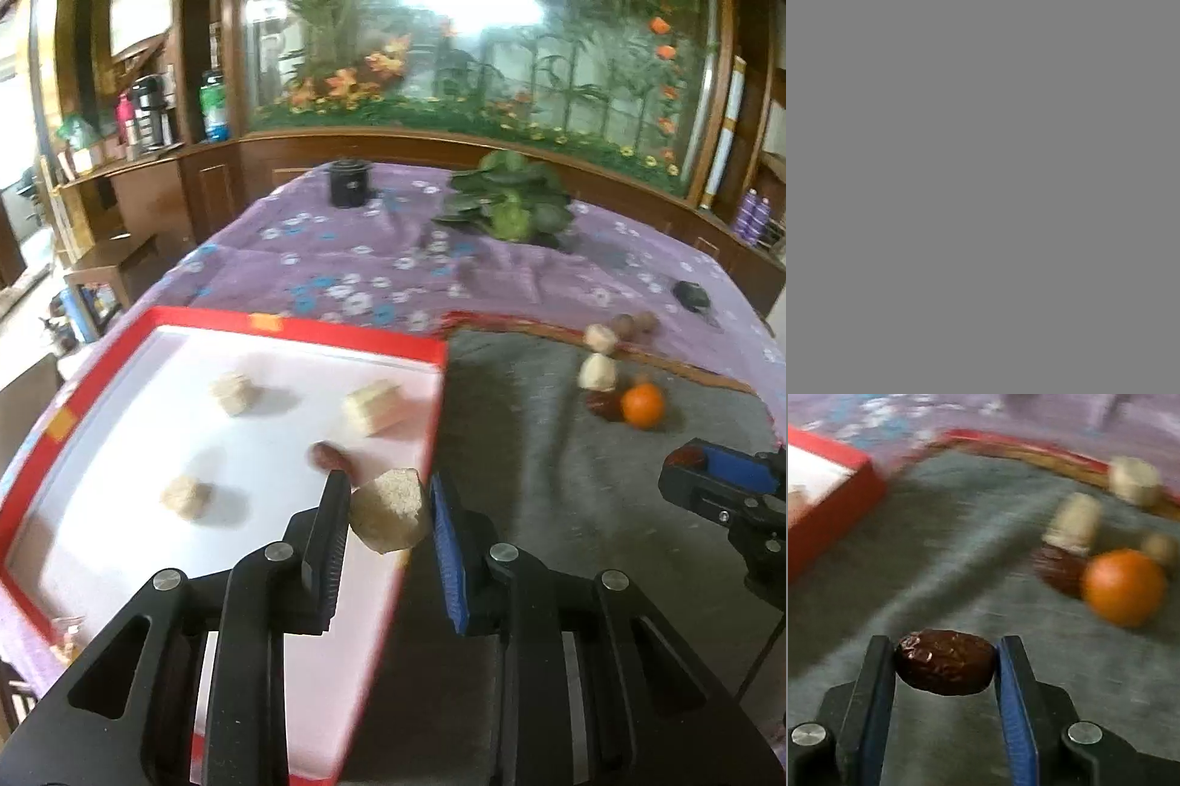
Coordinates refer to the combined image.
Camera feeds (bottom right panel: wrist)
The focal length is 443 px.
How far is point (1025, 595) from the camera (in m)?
0.212
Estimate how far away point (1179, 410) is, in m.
0.288
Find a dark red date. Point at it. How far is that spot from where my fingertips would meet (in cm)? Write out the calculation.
Where the fingertips would meet: pixel (940, 661), depth ≈ 12.9 cm
Dark red date: pixel (944, 661), depth ≈ 11.5 cm
Ahead = object depth - fingertip depth = 11.5 - 12.9 = -1.4 cm
Right of the fingertips ≈ 0.1 cm
Down from the fingertips ≈ -0.4 cm
Total distance = √(ahead² + right² + down²) = √((-1.4)² + 0.1² + (-0.4)²) = 1.5 cm
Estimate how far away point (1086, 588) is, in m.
0.190
